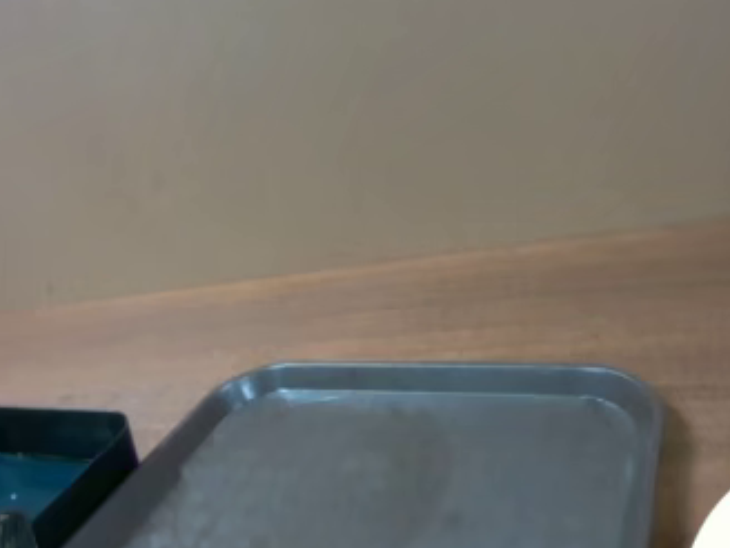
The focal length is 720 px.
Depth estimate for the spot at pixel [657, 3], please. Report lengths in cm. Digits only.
50.9
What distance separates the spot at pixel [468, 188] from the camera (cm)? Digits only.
61.7
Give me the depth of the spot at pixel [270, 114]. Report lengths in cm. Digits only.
63.8
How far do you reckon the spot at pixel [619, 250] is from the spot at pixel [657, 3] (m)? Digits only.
0.183
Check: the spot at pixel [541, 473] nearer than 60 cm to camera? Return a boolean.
True
